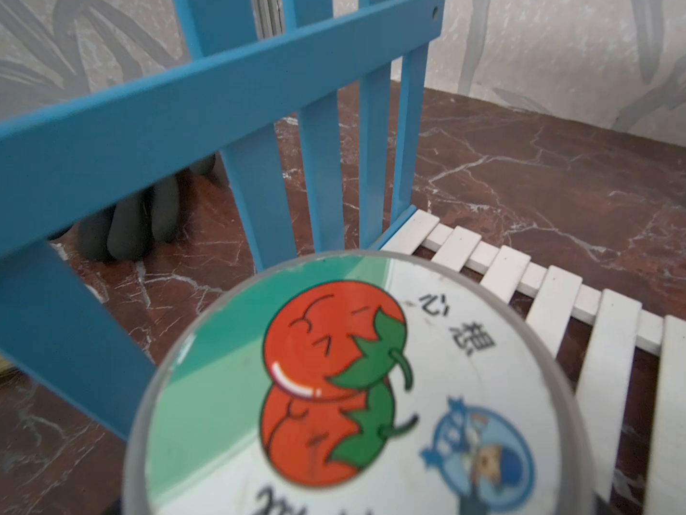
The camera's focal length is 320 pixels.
Input: What is the direct line distance between the spot at (444, 127) and the spot at (323, 389)?
a: 796 millimeters
b: 1639 millimeters
c: 386 millimeters
Output: c
Input: Please tell me whether the spot at (74, 316) or the spot at (63, 442) is farther from the camera.
a: the spot at (63, 442)
b: the spot at (74, 316)
Output: a
Input: Could you estimate how far the spot at (44, 144) is from the camera?
a: 68 millimeters
b: 35 millimeters
c: 251 millimeters
d: 130 millimeters
Output: a
